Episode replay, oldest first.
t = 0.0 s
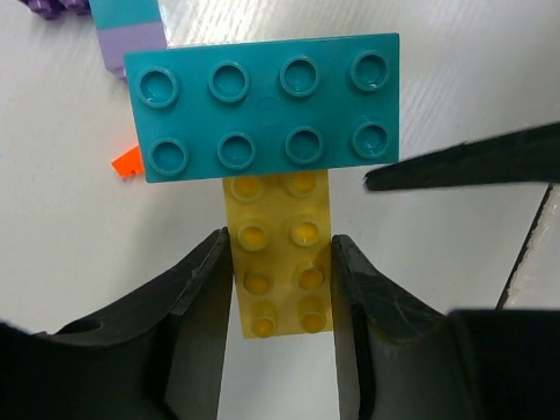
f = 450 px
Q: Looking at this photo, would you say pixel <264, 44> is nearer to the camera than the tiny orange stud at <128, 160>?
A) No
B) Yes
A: B
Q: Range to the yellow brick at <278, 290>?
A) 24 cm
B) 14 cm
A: B
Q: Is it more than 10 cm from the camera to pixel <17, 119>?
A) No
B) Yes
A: B
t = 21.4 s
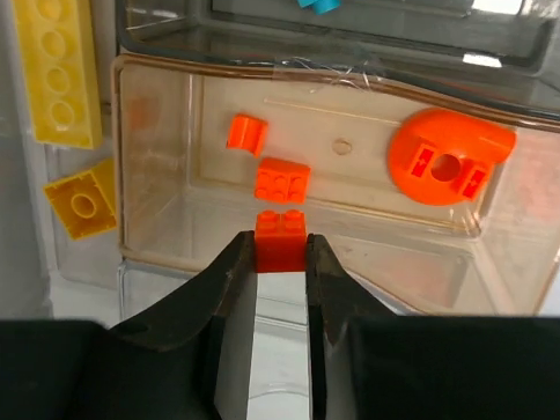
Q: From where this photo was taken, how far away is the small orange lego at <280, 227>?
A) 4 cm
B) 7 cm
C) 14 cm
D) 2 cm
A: C
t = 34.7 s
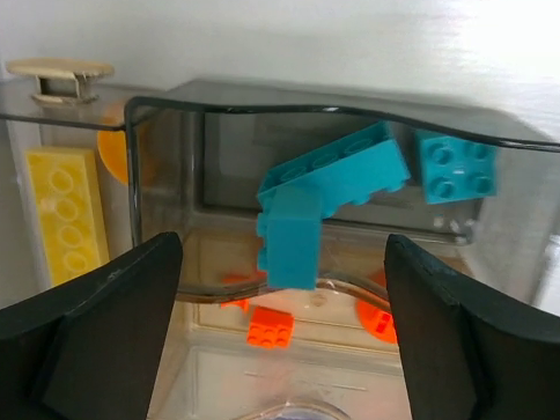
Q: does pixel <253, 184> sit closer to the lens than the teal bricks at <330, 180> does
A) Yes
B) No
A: B
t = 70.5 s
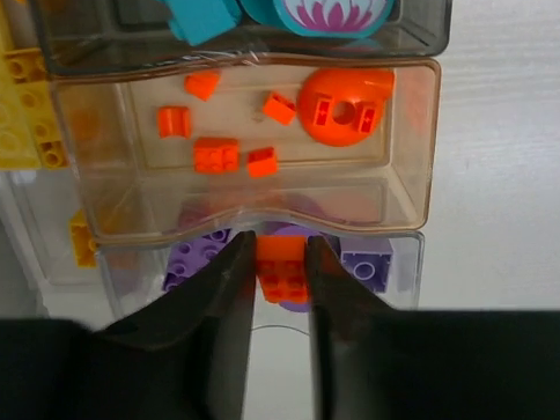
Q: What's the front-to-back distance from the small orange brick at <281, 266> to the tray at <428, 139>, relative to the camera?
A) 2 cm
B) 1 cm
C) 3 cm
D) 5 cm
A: D
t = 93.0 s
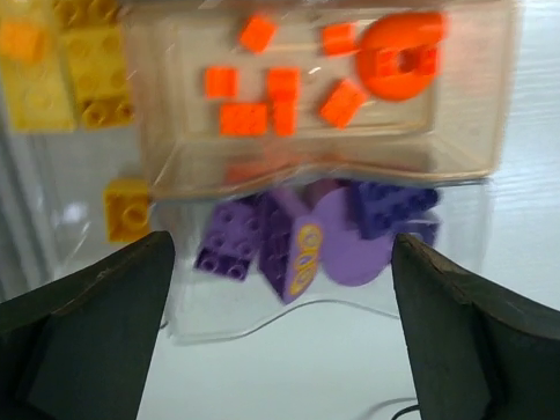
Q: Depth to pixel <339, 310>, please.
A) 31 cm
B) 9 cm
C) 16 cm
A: A
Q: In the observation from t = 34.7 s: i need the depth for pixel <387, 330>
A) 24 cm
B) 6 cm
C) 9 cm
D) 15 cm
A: A
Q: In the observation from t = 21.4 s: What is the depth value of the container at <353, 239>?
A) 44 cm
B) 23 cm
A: B
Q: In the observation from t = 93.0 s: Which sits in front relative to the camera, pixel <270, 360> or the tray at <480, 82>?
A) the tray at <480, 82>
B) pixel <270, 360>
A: A
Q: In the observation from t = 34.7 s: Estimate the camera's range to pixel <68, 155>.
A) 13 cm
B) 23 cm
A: B
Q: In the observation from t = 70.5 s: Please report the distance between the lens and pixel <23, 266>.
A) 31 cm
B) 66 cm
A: A
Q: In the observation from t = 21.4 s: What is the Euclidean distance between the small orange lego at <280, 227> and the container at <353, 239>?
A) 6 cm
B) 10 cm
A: B
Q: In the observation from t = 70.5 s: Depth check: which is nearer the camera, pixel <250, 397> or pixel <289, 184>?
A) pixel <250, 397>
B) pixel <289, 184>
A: B
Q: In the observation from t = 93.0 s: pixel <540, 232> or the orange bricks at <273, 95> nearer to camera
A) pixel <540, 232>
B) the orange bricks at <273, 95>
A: B
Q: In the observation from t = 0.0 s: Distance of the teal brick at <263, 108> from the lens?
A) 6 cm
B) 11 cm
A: B
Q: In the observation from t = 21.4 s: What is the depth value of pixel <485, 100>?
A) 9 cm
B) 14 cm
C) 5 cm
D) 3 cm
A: B
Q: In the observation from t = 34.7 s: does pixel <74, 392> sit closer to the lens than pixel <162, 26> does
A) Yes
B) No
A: A
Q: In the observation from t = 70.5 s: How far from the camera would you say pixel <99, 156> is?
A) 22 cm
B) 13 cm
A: A
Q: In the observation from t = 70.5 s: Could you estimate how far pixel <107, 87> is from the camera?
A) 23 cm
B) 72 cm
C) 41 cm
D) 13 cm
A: A
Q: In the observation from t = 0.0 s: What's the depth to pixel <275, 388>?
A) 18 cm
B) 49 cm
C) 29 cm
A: C
